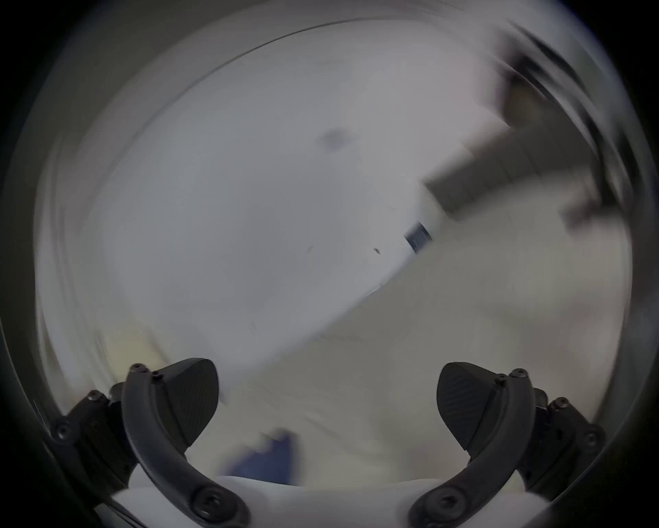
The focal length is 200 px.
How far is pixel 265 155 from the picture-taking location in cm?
115.4

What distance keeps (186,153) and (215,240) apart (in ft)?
2.583

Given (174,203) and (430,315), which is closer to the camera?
(430,315)

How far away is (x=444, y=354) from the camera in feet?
1.354

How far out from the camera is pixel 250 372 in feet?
3.283

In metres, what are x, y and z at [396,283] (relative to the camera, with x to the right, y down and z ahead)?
(0.366, 0.102, 1.029)

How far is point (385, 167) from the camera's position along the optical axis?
1238mm

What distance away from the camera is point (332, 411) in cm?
44.3

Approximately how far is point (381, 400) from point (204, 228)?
1.350m

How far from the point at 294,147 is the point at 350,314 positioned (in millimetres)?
1137

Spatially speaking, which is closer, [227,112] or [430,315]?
[430,315]

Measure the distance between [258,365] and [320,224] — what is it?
0.972m

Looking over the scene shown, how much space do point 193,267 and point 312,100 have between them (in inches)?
59.76

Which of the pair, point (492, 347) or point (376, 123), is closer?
point (492, 347)

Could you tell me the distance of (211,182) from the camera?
1121mm

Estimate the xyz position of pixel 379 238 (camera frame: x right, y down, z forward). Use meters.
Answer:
(0.323, -0.177, 1.247)

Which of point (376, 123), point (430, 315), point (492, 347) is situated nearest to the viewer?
point (492, 347)

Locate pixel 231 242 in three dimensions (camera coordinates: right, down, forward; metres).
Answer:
(-0.635, -0.144, 1.158)

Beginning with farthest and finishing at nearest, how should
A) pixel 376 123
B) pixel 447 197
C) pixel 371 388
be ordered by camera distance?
1. pixel 376 123
2. pixel 447 197
3. pixel 371 388

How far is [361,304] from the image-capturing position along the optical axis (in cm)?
109.0

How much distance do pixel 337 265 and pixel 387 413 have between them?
94.0 cm

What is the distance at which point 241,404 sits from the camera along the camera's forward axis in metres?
0.676

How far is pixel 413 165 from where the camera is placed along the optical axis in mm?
1257
